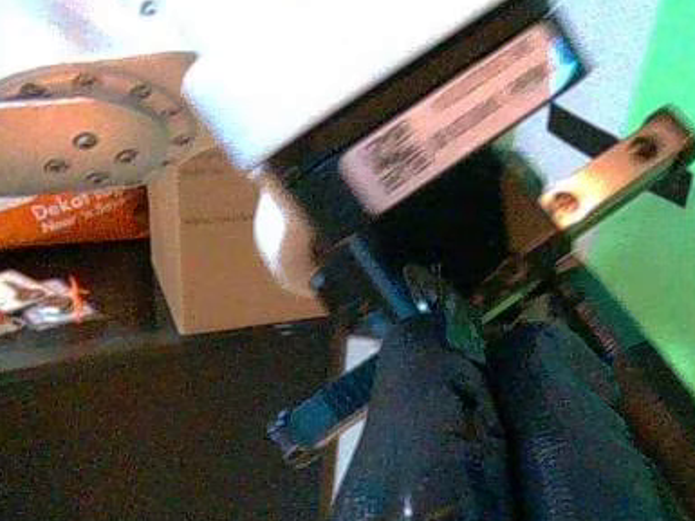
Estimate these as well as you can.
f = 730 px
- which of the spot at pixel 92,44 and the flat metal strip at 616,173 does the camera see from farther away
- Of the spot at pixel 92,44 and the flat metal strip at 616,173, the one sitting further away is the spot at pixel 92,44.
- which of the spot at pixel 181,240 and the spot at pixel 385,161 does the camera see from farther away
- Of the spot at pixel 181,240 and the spot at pixel 385,161, the one sitting further away is the spot at pixel 181,240.
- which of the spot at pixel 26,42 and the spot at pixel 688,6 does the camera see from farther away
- Of the spot at pixel 26,42 and the spot at pixel 688,6, the one sitting further away is the spot at pixel 688,6.
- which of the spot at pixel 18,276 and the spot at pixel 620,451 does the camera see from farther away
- Of the spot at pixel 18,276 and the spot at pixel 620,451, the one sitting further away is the spot at pixel 18,276.
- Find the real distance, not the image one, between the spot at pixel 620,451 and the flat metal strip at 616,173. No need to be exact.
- The distance from the spot at pixel 620,451 to the flat metal strip at 616,173 is 8 cm.
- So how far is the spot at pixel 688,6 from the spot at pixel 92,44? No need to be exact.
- The actual distance between the spot at pixel 688,6 and the spot at pixel 92,44 is close to 26 cm.
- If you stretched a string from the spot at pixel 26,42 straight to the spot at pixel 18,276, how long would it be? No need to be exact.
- The spot at pixel 26,42 and the spot at pixel 18,276 sit about 66 cm from each other.
